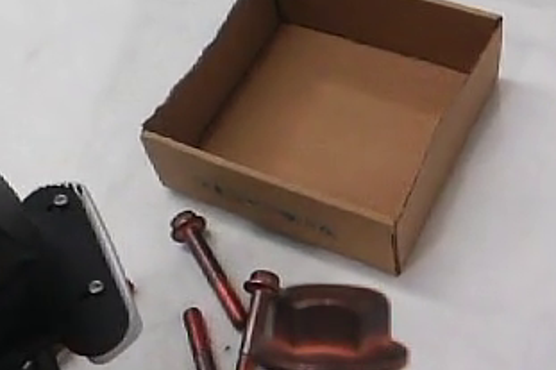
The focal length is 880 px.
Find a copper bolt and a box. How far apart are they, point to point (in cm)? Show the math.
Copper bolt: at (329, 338), depth ≈ 10.6 cm
Box: at (279, 206), depth ≈ 44.9 cm
Gap across the image ≈ 2.5 cm
Depth gap = 44.9 - 10.6 = 34.3 cm
Distance = sqrt(gap across the image^2 + depth gap^2) = sqrt(2.5^2 + 34.3^2) = 34.4 cm
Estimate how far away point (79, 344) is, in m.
0.300
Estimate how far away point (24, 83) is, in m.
0.558
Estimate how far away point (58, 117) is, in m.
0.539
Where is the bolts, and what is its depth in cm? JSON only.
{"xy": [211, 270], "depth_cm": 45.5}
